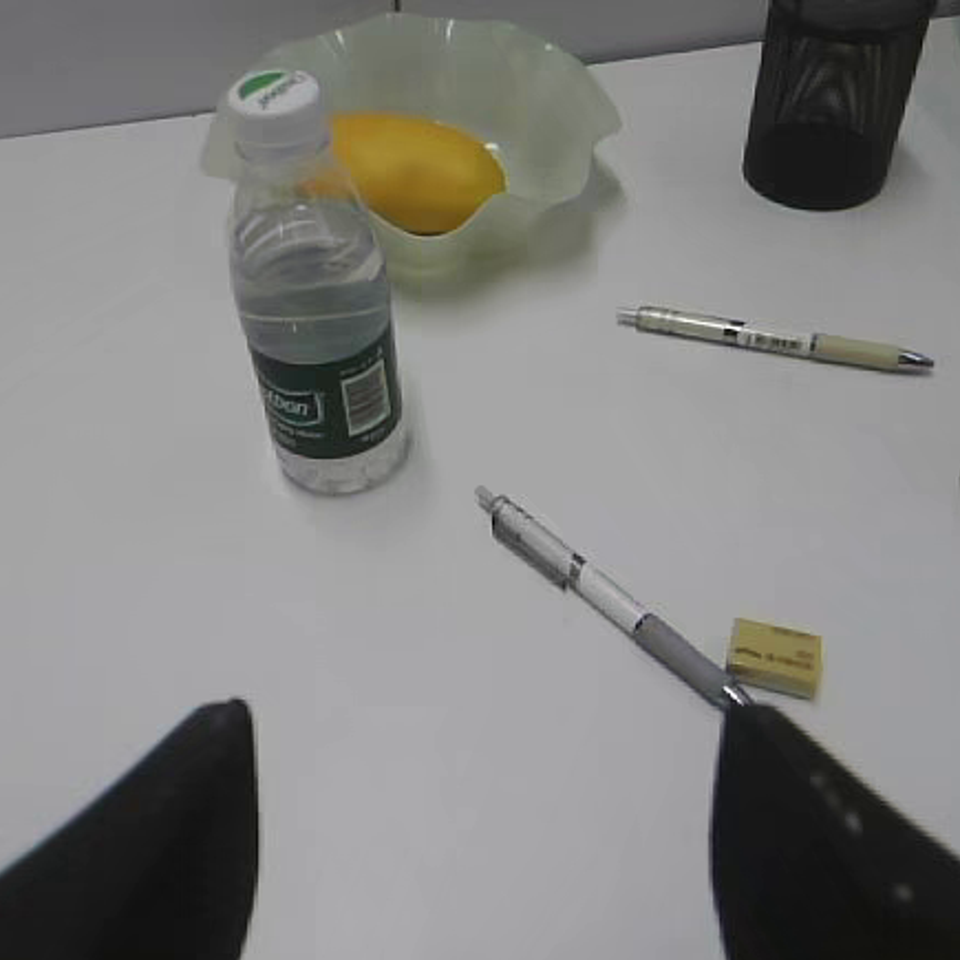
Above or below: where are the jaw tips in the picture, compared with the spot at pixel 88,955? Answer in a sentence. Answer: The jaw tips appear above the spot at pixel 88,955 in the picture.
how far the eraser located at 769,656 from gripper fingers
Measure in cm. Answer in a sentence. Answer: It measures 29.9 centimeters.
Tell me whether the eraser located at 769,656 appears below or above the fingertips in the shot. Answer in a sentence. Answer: In the shot, the eraser located at 769,656 is above the fingertips.
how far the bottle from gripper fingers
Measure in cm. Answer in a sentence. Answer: It measures 29.1 centimeters.
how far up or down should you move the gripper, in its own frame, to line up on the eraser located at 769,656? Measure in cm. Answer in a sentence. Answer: The up/down move of the end effector in its own frame that lines it up with the eraser located at 769,656 is 12.4 centimeters down.
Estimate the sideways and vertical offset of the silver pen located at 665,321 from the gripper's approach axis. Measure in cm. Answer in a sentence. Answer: The gripper should go 9.6 centimeters right and 3.9 centimeters down.
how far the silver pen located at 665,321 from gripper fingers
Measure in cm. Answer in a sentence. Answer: It measures 43.7 centimeters.
